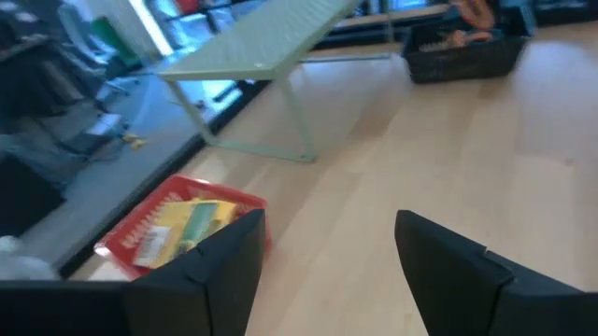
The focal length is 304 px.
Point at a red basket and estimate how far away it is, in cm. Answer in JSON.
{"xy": [178, 228], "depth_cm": 29.4}
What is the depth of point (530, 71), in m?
0.395
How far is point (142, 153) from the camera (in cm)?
262.3
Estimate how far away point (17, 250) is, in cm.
26.6
